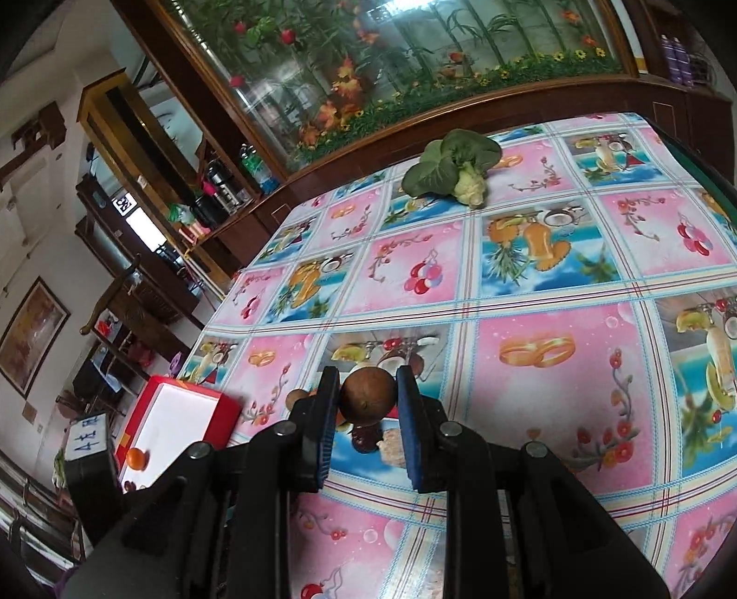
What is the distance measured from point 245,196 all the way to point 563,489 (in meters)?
1.819

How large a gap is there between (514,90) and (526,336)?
3.592 ft

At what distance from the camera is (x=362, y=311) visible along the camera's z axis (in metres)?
0.286

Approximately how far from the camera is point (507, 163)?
0.335 meters

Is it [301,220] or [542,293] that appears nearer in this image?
[542,293]

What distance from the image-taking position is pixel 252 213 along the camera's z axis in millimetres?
1407

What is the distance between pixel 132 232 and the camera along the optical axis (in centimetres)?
264.4

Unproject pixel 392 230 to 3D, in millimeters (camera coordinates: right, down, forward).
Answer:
(32, -91, 371)

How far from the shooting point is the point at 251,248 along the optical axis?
163.0cm

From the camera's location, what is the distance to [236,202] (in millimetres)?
1660

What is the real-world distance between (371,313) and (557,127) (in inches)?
15.65

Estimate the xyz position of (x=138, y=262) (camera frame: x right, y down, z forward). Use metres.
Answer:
(-1.050, -0.175, 0.983)

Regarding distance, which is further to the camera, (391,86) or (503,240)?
(391,86)

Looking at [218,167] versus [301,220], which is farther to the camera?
[218,167]

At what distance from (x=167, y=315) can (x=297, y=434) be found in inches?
170.81

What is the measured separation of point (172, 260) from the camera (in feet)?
10.602

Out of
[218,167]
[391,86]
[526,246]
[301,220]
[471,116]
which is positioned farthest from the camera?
[218,167]

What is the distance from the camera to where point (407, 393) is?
98 mm

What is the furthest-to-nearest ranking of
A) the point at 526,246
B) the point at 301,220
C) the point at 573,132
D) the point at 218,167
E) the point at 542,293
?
the point at 218,167
the point at 301,220
the point at 573,132
the point at 526,246
the point at 542,293

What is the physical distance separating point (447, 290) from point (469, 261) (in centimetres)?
3.9

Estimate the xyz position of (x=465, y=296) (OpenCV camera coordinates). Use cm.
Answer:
(8.1, -0.3, 23.1)

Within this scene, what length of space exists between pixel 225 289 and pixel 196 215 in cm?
69.6

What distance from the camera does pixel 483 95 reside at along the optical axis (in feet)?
2.733
